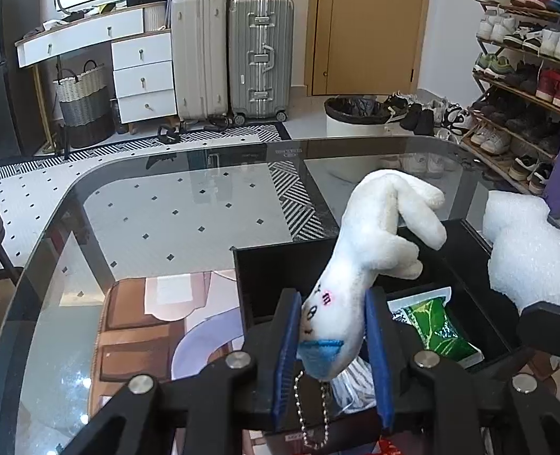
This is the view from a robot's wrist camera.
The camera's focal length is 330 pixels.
Along the camera's viewing axis, the foam block seen at (x=531, y=256) is 95 millimeters out.
As far as I can tell, the white plush toy seen at (x=378, y=240) is 113 millimeters from the camera.
The vector from the foam block seen at (x=531, y=256) to the open black box seen at (x=277, y=274) has a length of 156 millimeters.
Along the camera's viewing axis, the spot at (x=77, y=65) is 1667 millimeters out.
The z-distance from the camera to the open black box seen at (x=277, y=274) is 216 millimeters.
Seen from the camera, the green packet seen at (x=436, y=327) lies at a depth of 209 millimeters.
The nearer to the camera, of the spot at (x=259, y=370) and the spot at (x=154, y=197), is the spot at (x=259, y=370).
